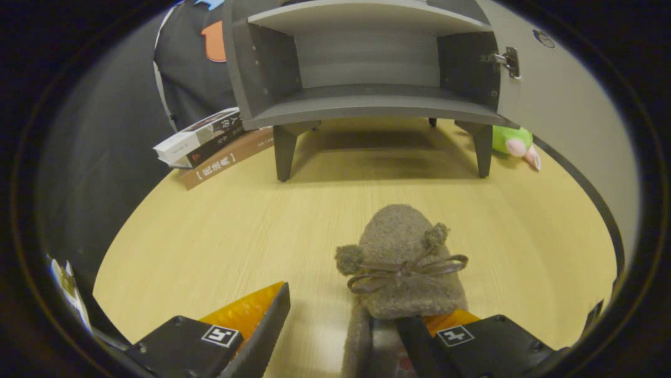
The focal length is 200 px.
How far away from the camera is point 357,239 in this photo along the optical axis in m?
0.219

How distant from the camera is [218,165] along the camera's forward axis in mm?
403

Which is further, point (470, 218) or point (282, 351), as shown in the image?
point (470, 218)

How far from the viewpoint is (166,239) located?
0.240 metres

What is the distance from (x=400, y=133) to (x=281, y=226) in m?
0.385

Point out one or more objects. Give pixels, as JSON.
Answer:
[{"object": "fuzzy brown slipper", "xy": [398, 273]}]

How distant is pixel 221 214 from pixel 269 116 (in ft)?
0.610

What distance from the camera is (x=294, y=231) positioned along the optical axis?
0.783 ft

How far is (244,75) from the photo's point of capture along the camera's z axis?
21.9 centimetres

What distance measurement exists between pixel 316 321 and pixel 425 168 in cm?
30.7

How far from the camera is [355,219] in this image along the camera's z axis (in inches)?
9.65

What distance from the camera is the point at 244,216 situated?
0.272 m

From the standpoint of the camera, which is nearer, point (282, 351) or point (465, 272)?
point (282, 351)

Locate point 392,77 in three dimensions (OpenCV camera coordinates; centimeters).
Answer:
(14.4, -33.3, 42.7)

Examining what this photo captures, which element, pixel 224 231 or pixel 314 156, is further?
pixel 314 156

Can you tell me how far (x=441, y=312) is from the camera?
3.20 inches

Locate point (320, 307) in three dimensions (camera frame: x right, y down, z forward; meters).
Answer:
(-0.014, 0.122, 0.152)

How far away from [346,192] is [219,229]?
197 mm
